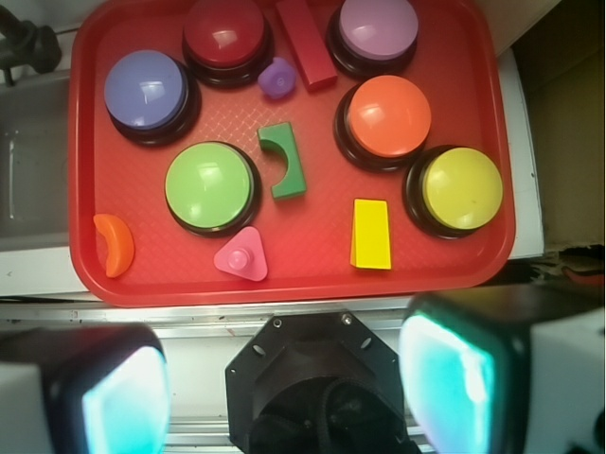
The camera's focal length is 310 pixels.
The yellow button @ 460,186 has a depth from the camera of 26 centimetres.
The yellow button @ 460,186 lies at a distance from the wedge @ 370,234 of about 8 centimetres.
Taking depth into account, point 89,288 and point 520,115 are 44 centimetres apart.
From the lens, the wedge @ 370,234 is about 27 centimetres away.
